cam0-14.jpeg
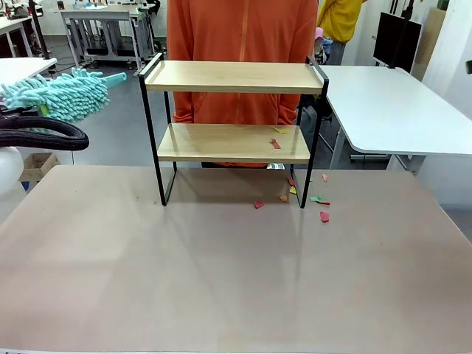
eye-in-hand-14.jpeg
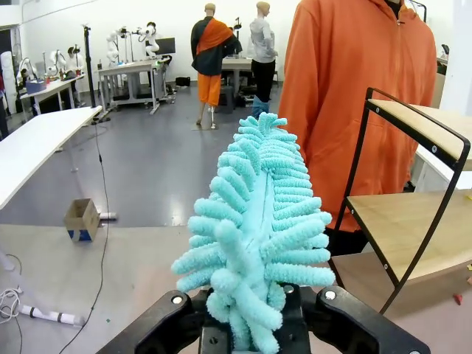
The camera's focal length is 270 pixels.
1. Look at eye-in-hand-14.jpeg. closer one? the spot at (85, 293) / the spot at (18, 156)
The spot at (18, 156).
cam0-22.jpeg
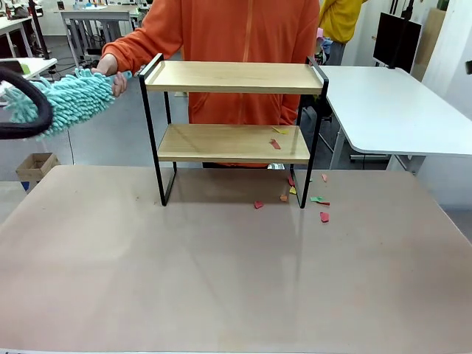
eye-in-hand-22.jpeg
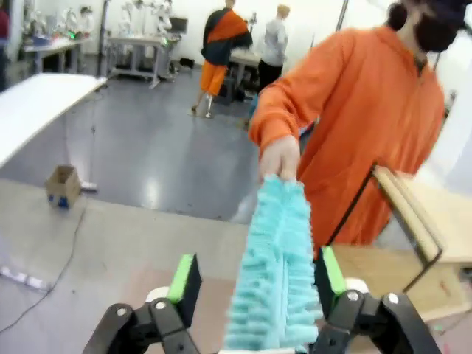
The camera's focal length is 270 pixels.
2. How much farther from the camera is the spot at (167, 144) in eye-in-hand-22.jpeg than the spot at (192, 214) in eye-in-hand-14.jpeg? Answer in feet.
2.6 feet.
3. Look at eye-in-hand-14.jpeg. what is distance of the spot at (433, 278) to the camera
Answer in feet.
1.5 feet.
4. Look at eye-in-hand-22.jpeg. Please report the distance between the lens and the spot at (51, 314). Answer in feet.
3.6 feet.
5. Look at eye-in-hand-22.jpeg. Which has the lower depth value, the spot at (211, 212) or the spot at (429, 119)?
The spot at (429, 119).
